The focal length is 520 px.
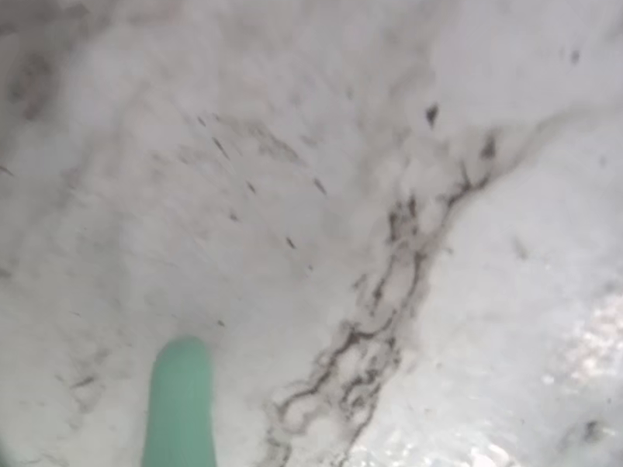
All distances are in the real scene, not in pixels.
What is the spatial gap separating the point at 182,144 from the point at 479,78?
6.6cm

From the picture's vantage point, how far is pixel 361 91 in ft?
0.42

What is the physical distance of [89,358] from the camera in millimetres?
131

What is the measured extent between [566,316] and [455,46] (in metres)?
0.06

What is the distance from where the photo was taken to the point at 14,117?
0.422 ft

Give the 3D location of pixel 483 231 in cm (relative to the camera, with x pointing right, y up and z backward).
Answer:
(3.6, -0.1, -13.1)

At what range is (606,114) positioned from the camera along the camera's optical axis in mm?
130

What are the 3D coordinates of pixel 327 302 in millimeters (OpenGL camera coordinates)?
(3, -16, -131)

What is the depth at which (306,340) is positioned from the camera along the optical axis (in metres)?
0.13

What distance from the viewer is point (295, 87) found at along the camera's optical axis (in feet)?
0.42

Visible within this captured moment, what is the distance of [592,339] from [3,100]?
15.1cm

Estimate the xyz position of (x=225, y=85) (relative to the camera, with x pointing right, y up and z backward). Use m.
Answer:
(-0.022, 0.033, -0.129)

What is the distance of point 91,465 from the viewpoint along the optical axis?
5.23 inches

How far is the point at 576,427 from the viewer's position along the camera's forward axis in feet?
0.43

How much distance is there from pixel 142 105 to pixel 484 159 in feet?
0.26

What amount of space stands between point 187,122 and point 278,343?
56mm

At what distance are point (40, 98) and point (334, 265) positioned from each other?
0.09m

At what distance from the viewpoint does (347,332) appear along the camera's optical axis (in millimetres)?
131
